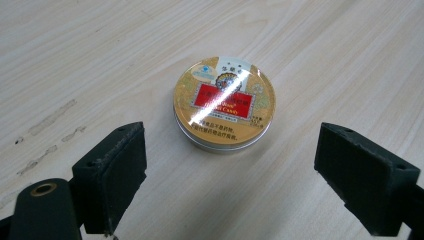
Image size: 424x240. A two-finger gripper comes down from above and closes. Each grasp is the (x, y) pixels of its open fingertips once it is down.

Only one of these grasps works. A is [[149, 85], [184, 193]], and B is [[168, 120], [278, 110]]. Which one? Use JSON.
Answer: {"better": "B", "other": "slips"}

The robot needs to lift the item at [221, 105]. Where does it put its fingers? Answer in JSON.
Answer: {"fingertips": [[164, 103], [283, 115]]}

